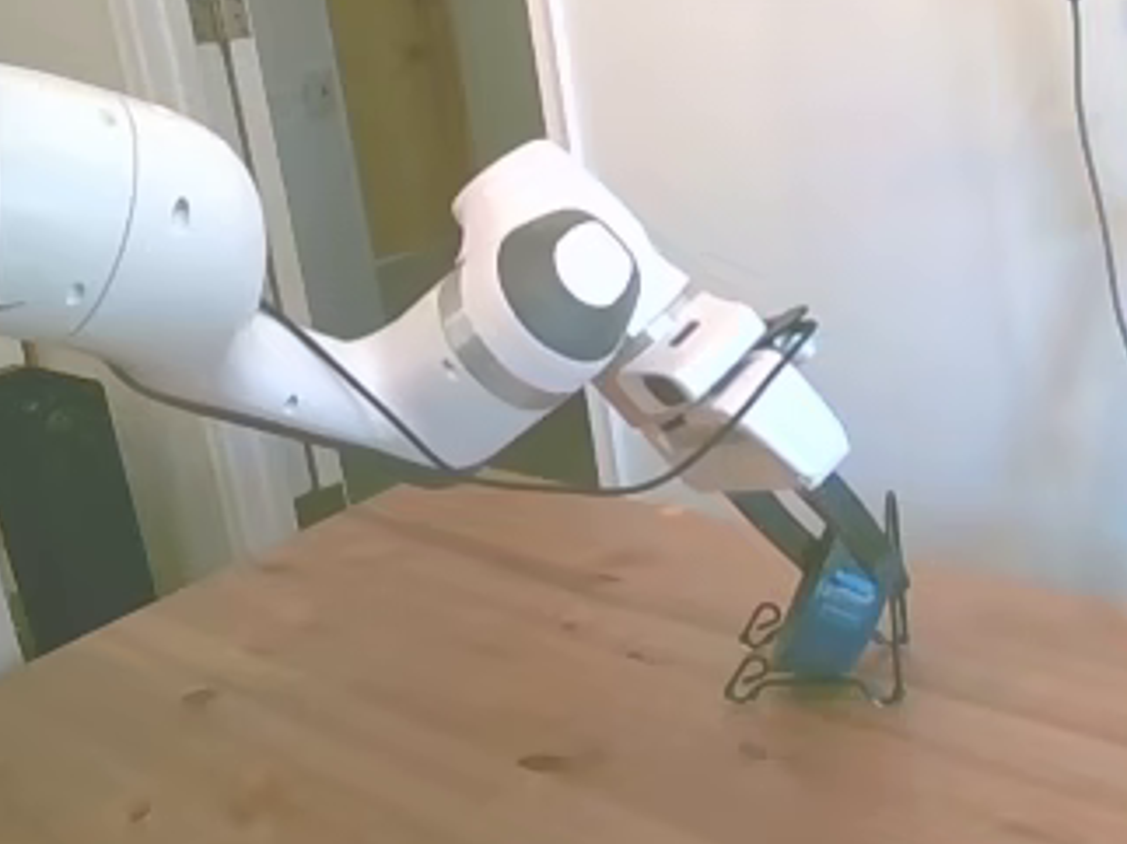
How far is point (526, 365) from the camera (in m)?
0.718
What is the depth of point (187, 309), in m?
0.570
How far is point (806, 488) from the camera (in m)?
0.794
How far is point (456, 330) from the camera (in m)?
0.727
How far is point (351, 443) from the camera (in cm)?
75.1
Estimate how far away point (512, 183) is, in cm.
78.4
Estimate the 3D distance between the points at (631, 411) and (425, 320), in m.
0.145
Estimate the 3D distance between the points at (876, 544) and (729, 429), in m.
0.114
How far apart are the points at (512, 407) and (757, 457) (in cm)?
14.9
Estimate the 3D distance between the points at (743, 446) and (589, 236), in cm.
15.4
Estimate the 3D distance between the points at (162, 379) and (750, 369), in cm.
31.3
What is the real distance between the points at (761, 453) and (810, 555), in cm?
14.8
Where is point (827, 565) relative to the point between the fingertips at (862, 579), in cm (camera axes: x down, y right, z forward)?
-0.2, -1.7, 3.7
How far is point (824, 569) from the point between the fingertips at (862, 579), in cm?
4.1
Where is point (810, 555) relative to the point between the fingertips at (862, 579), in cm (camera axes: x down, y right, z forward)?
-0.9, -2.9, 3.4
